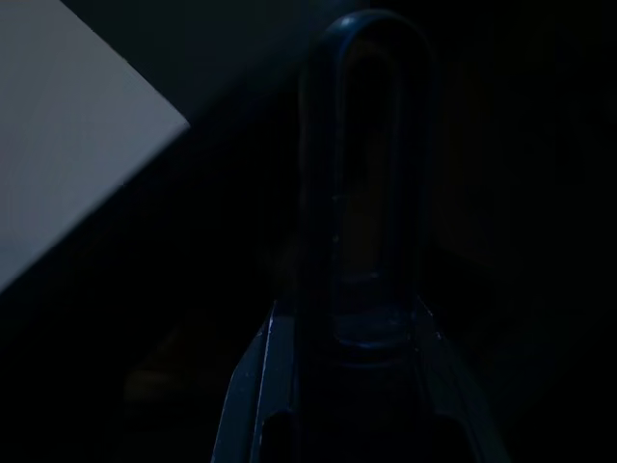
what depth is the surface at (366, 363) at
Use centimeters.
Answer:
7.5
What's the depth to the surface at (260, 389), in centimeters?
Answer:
7.0
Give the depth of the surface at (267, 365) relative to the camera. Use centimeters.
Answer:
7.3
